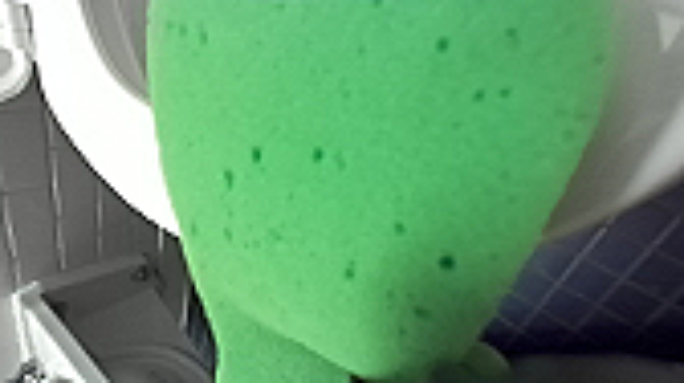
depth margin the surface at <140, 234> over the surface at <30, 156>: 0.277 metres
the surface at <148, 275> vs the surface at <38, 173> depth delta: 0.298 metres
depth reading for the surface at <22, 173>: 0.631 metres
the surface at <50, 197> distance from viewpoint: 0.691 metres
direct distance the surface at <38, 173>–the surface at <30, 156>: 0.037 metres
camera-to-surface at <168, 352> distance: 0.870 metres
dist the surface at <168, 352> to the surface at <50, 197>: 0.448 metres
